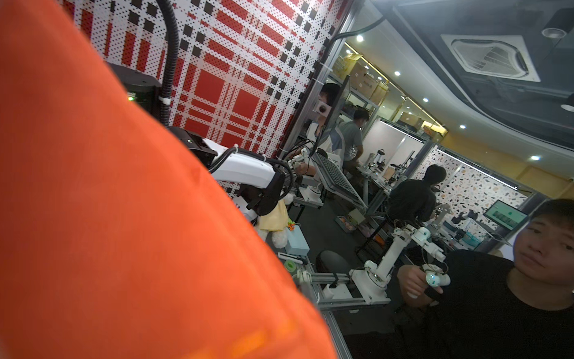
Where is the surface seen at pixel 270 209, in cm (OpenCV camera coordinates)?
(-3.9, 6.7, 50.5)

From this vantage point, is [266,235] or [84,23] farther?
[266,235]

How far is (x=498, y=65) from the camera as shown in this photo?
2.668 metres

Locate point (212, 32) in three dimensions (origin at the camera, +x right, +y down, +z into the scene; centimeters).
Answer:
(-19.7, -36.5, 54.9)

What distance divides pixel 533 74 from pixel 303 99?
364.3 centimetres

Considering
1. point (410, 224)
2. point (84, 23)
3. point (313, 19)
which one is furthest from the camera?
point (410, 224)

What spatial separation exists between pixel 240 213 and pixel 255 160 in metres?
0.331

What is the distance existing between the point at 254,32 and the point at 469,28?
3.264m

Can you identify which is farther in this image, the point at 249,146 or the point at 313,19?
the point at 249,146

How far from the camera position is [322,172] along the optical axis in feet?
2.655

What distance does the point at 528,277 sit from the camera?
0.615 m

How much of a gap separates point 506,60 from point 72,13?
13.100 ft

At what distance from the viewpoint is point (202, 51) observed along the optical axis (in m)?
0.562

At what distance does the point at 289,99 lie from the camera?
2.314ft

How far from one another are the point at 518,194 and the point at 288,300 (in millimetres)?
3483

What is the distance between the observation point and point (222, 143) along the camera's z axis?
706mm

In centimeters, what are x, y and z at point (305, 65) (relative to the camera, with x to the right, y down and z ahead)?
(6.1, -34.8, 66.7)

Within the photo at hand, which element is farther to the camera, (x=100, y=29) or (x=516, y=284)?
(x=516, y=284)

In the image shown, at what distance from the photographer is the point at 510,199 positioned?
2.357 m

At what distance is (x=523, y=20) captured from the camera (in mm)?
2004

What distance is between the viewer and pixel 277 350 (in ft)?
0.200

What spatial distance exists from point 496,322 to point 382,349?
39.1 centimetres

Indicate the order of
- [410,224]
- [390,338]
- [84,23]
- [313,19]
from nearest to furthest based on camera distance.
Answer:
[84,23] → [313,19] → [410,224] → [390,338]
